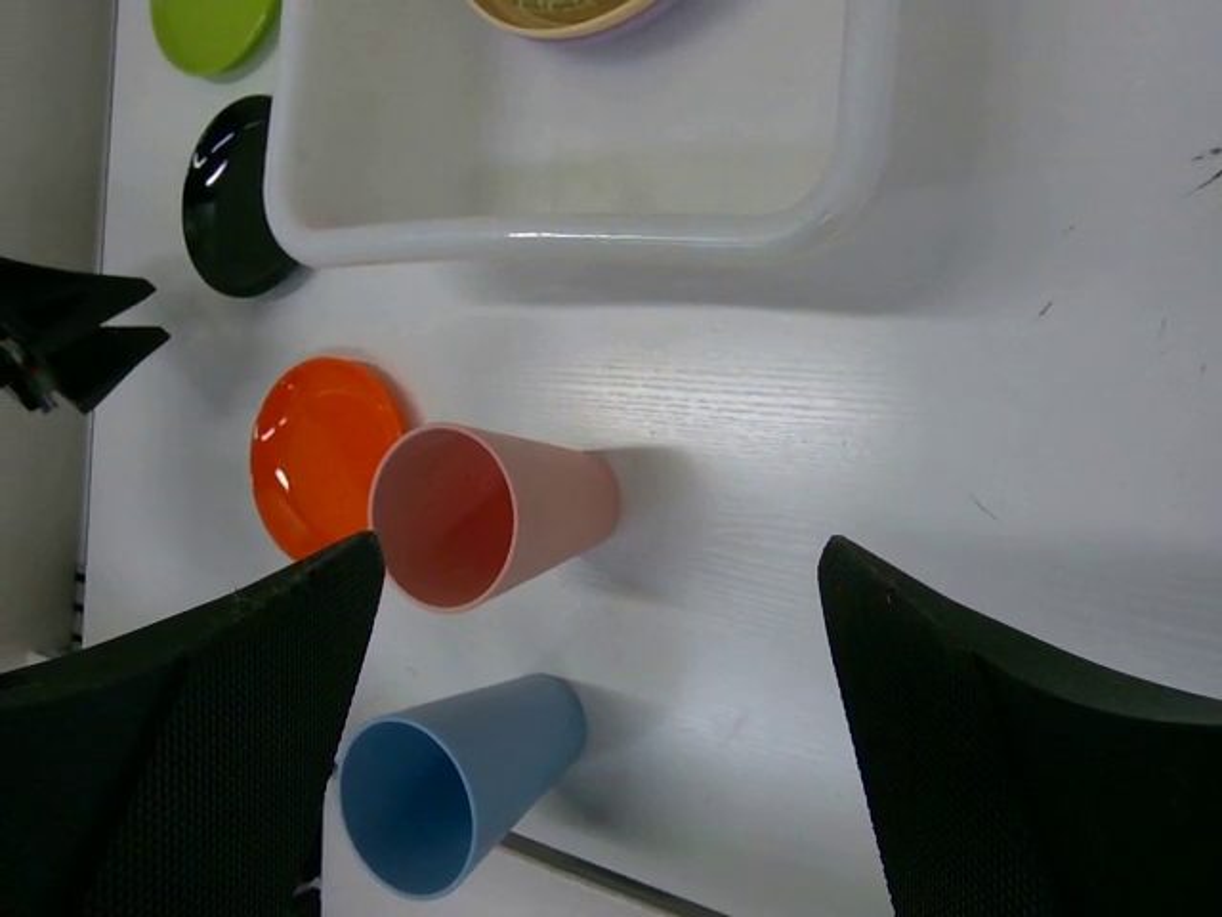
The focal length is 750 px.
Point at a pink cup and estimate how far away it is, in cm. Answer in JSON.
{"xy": [478, 511], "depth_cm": 41.5}
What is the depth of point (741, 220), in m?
0.280
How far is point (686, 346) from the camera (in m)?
0.422
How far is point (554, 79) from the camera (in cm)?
45.5
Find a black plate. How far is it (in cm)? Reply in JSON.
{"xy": [239, 258], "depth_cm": 57.2}
